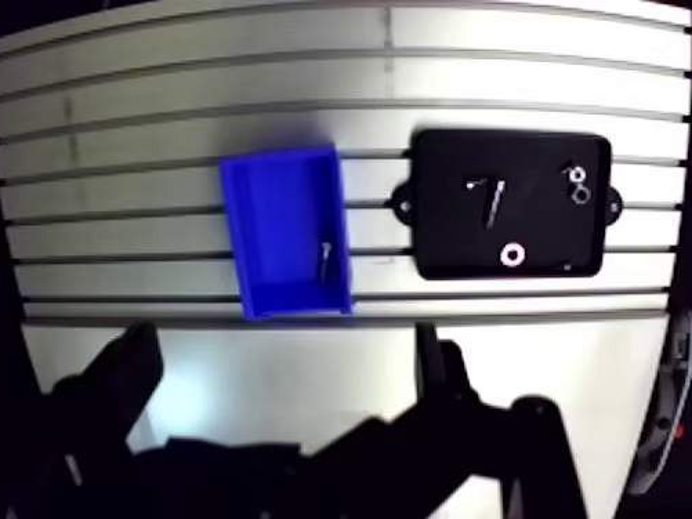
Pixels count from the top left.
> What is the distance between the camera and point (513, 236)? (in cm)
52.5 cm
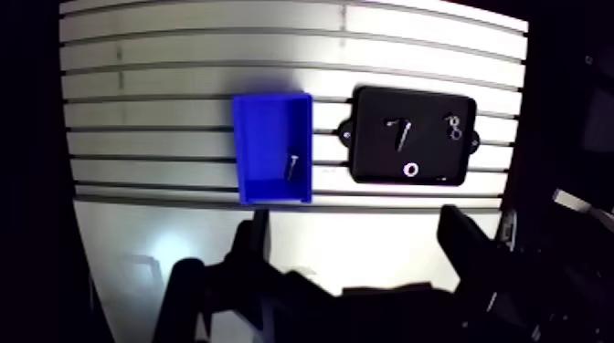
> What is the distance between the camera and point (402, 61)? (in cm)
49.4 cm
